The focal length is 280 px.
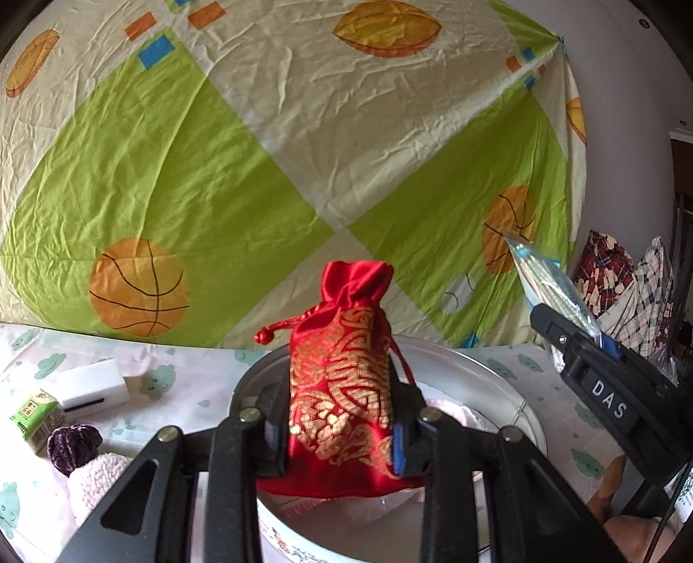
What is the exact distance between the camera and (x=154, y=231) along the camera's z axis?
0.805ft

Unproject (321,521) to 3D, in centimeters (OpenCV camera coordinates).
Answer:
(-1.5, 15.8, 12.9)

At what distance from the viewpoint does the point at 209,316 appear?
1.057ft

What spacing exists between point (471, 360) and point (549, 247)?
0.330 m

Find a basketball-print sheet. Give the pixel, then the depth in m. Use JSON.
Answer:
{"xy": [258, 144], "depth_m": 0.252}

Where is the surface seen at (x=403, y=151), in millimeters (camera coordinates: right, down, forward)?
(70, -160, 306)

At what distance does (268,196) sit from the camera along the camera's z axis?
0.277 m

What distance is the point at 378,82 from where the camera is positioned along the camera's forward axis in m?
0.265

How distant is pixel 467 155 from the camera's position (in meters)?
0.340

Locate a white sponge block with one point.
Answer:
(90,384)

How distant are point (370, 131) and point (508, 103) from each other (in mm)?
261

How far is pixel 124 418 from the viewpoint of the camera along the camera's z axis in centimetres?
18.1

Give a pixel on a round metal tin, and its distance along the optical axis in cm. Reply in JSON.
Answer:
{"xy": [496, 382], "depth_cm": 25.6}

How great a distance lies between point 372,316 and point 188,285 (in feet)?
0.861

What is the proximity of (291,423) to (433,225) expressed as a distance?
353mm

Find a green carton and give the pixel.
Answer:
[36, 418]

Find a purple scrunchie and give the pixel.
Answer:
(74, 447)

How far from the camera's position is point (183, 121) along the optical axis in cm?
21.7

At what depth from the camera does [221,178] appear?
251mm

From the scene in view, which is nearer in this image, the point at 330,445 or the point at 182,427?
the point at 330,445

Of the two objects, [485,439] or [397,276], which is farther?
[397,276]
